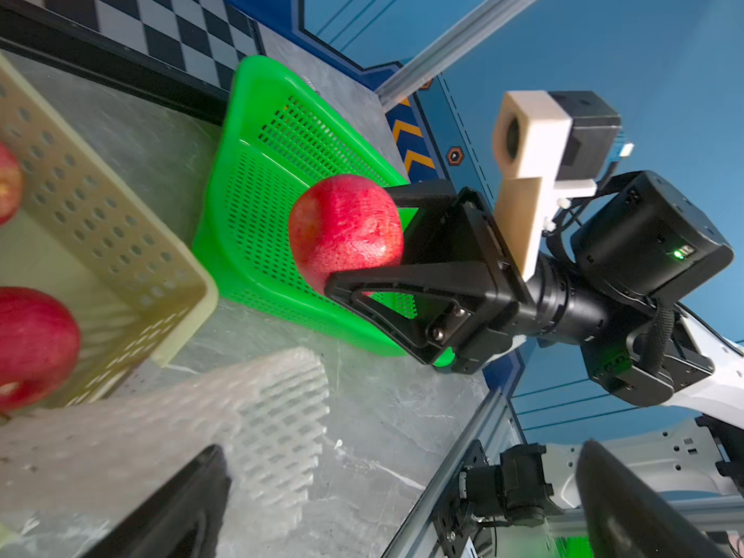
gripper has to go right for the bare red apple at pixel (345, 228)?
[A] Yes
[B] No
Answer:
B
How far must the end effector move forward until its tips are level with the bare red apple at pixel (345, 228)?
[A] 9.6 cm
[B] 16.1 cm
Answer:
A
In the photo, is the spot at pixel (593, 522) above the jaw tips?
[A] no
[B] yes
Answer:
A
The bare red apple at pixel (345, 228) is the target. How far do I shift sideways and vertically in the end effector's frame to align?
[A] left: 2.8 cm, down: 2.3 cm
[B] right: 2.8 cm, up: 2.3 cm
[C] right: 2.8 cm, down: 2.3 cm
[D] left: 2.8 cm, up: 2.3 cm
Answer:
D
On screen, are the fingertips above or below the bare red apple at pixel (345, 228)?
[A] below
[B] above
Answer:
A
